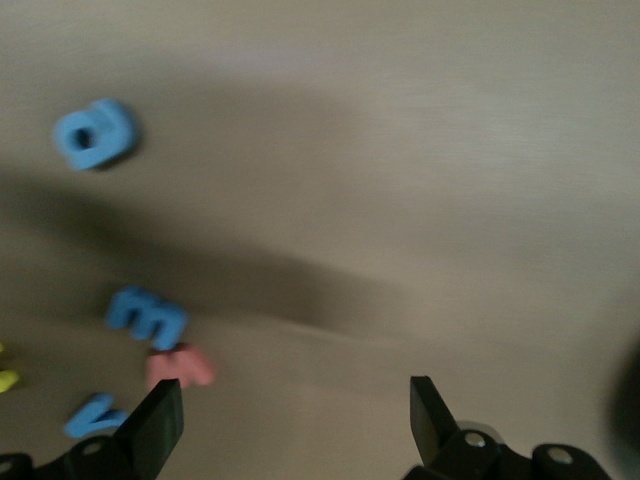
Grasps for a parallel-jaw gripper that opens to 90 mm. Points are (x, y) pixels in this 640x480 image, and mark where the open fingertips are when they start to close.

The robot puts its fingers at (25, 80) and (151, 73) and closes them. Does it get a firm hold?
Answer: No

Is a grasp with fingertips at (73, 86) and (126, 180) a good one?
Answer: Yes

